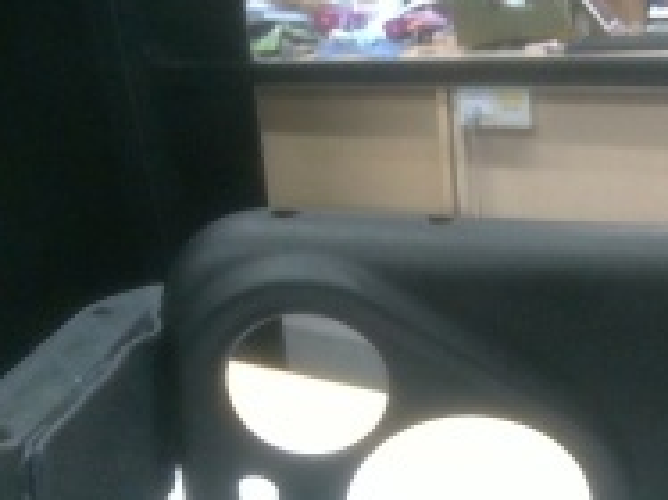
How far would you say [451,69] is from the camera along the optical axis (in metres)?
1.197

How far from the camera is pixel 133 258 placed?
65.34 inches

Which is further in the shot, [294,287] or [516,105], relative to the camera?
[516,105]

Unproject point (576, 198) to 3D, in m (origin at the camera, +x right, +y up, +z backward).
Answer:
(0.529, 0.112, -1.644)

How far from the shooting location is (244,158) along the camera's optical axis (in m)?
1.499

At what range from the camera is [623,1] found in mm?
1745

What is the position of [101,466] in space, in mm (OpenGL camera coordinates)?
(-24, -23, -84)

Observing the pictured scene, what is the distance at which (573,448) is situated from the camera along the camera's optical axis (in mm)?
87

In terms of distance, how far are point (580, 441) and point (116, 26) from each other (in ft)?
4.945

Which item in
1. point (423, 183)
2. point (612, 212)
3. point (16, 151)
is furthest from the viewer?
point (423, 183)

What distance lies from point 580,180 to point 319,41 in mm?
797

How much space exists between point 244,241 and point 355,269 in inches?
0.53

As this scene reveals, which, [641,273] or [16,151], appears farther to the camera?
[16,151]

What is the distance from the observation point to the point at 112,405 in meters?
0.086

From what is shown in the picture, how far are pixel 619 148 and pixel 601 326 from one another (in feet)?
5.204

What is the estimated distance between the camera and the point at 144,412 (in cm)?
9.4

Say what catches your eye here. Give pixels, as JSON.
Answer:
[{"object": "phone case", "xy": [505, 469]}]

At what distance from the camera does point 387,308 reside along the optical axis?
0.086 m
